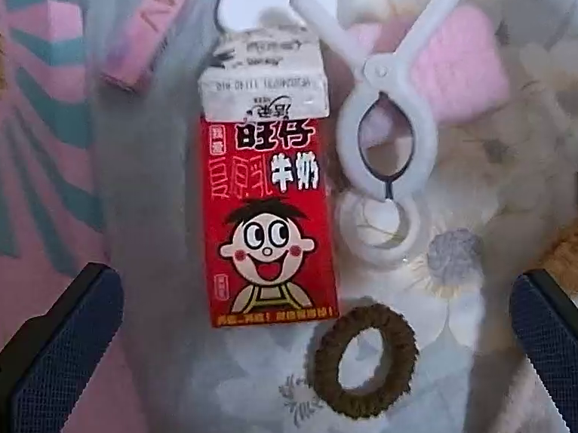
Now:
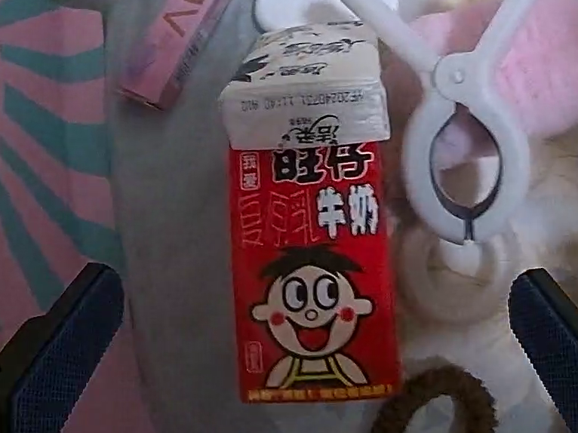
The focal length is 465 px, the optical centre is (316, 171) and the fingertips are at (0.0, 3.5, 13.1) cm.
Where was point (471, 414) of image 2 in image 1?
[396, 344]
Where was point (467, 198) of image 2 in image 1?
[387, 167]
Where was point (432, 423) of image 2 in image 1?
[365, 354]
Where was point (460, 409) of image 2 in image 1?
[387, 340]
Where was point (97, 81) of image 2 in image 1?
[78, 66]
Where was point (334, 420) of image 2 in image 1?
[283, 352]
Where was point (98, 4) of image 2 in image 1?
out of view
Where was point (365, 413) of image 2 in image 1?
[309, 343]
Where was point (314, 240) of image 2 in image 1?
[269, 193]
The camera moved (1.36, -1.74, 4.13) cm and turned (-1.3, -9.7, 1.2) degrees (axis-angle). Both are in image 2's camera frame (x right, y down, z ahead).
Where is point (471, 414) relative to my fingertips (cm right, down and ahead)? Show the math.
Match in image 1: (396, 344)
Lens distortion: too large to triangulate
Depth ≈ 15.1 cm
Right of the camera ≈ 5.9 cm
Down from the camera ≈ 9.1 cm
From the fingertips = (right, down, depth) - fingertips = (5.9, 9.1, 15.1) - (0.0, 3.5, 13.1) = (5.9, 5.6, 2.0) cm
Between the fingers? no
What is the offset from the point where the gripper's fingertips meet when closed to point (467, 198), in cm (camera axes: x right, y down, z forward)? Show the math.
Match in image 1: (387, 167)
Lens distortion: small
Without the rotation = (387, 167) rotated by (1.3, 9.7, -1.2) degrees = (470, 154)
Parallax in y = 154 - 198 = -44 px
Pixels from centre = 154 - 171 = -17 px
Depth = (focal length × move down - pixels from centre × move ahead) / parallax = (465 × (-1.74) - (-17) × 4.13) / (-44) = (-809.1 - (-70.21)) / (-44) = -738.89 / (-44) = 16.8 cm
Right of the camera ≈ 5.7 cm
Down from the camera ≈ 1.0 cm
From the fingertips = (right, down, depth) - fingertips = (5.7, 1.0, 16.8) - (0.0, 3.5, 13.1) = (5.7, -2.5, 3.7) cm
Between the fingers? no
